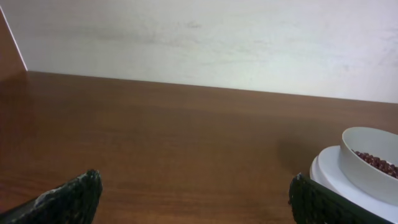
How far to the side of the end effector does the bowl at (366, 142) lie? -> right by 10.3 in
How far ahead of the fingertips is the bowl at (366, 142), measured along the gripper's pointing direction? -> around 7.5 in
